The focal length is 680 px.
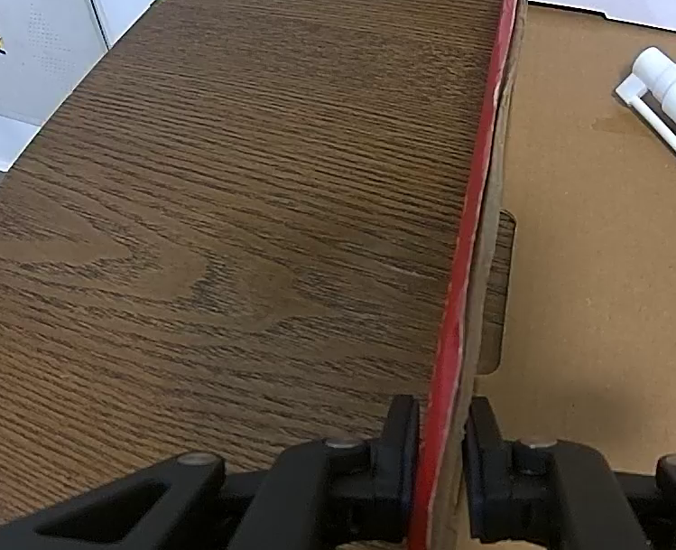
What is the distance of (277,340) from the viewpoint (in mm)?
208

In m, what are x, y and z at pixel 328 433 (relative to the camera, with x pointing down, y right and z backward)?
(0.045, -0.003, -0.190)

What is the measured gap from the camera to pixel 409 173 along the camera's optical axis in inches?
9.38

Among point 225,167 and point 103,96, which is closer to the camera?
point 225,167

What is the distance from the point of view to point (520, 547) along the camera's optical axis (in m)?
0.16

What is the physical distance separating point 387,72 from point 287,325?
0.393 feet

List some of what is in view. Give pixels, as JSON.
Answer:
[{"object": "cardboard box", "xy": [457, 330]}]

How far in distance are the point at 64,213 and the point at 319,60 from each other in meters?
0.12

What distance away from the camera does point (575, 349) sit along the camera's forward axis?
7.59 inches

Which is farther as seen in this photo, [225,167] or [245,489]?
[225,167]

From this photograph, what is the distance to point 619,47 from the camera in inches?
10.41

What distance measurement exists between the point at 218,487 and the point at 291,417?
0.10m

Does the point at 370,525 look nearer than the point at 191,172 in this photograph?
Yes

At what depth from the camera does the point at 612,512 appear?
0.248 feet

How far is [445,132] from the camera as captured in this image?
24.8cm

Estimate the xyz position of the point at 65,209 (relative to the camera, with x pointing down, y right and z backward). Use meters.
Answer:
(-0.024, -0.107, -0.248)

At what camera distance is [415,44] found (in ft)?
0.91

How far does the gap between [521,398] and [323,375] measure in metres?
0.06
